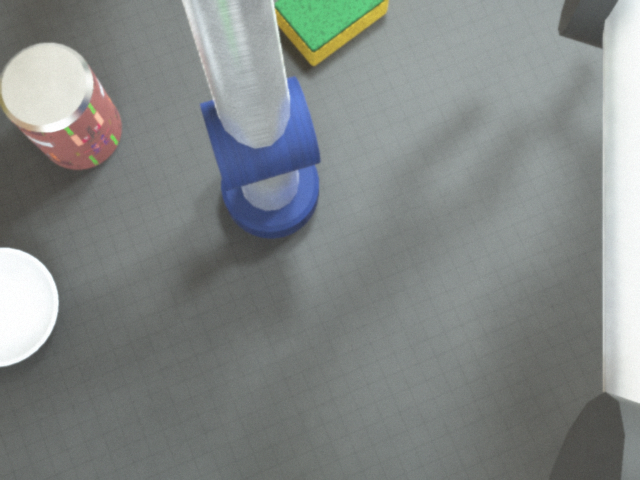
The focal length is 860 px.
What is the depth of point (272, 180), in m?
0.64
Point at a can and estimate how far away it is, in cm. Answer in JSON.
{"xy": [60, 105], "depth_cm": 66.4}
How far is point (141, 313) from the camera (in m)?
0.74
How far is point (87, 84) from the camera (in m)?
0.67
